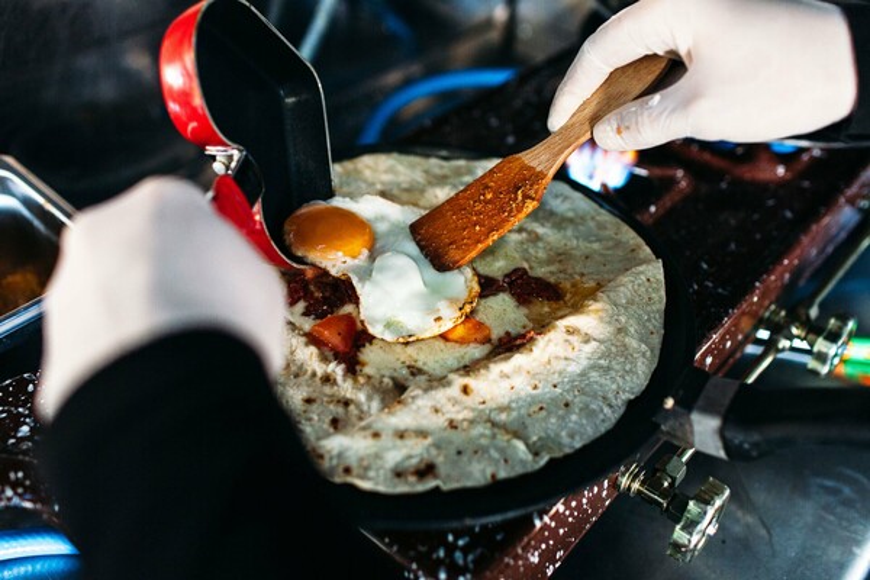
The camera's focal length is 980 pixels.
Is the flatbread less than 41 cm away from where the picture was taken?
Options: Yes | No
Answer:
No
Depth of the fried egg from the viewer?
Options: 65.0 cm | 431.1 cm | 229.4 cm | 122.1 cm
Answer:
65.0 cm
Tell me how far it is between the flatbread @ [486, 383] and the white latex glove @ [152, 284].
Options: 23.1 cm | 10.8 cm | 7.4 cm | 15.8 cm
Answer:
23.1 cm
